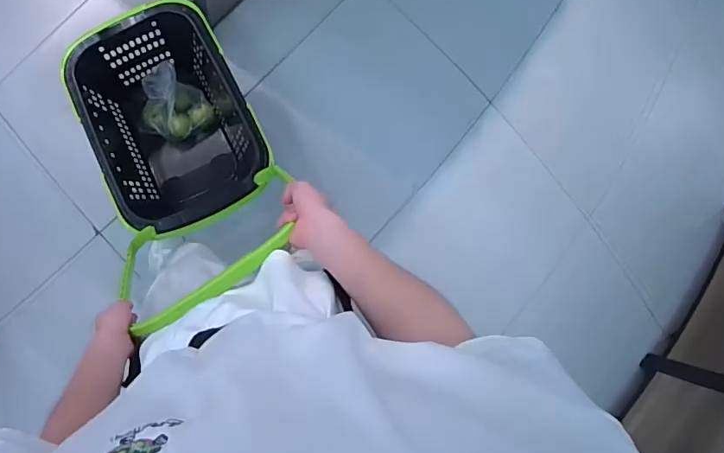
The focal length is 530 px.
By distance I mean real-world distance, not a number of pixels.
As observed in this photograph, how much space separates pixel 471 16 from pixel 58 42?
1.375 m

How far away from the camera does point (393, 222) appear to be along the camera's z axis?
5.847ft

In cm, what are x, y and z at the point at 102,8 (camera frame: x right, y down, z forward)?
(-78.7, -66.8, 139.9)

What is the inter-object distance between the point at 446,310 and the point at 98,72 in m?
1.048

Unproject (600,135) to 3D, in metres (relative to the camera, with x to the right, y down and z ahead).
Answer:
(0.873, -0.249, 1.767)

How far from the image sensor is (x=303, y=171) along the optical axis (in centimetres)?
170.0

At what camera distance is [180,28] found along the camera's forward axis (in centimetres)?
119.9

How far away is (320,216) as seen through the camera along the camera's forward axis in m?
0.692

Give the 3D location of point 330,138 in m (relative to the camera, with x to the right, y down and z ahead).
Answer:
(-0.102, -0.283, 1.708)

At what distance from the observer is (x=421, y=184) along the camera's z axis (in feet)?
5.802

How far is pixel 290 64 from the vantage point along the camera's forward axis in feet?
5.364

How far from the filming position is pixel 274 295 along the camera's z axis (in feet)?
2.069

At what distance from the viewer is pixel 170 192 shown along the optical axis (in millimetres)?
1429

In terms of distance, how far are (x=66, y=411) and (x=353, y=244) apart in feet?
1.262

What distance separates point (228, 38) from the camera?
1.599 m

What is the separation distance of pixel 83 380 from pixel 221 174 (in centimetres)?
100.1
